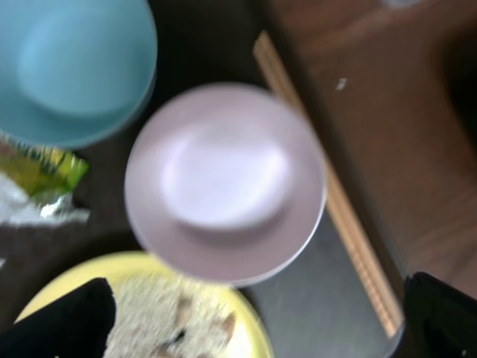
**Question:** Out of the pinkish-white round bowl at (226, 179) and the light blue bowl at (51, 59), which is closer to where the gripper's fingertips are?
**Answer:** the pinkish-white round bowl

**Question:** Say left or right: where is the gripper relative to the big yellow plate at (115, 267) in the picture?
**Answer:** right

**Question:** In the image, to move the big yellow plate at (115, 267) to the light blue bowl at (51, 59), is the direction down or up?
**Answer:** up

